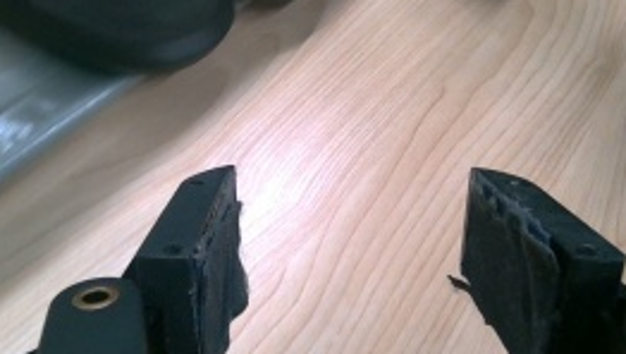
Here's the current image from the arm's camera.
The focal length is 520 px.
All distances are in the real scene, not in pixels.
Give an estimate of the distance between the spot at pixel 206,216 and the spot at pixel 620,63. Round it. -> Roughly 39 cm
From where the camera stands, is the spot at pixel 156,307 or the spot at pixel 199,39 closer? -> The spot at pixel 156,307
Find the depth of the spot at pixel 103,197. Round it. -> Roughly 22 cm
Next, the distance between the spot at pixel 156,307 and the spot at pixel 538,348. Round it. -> Roughly 6 cm
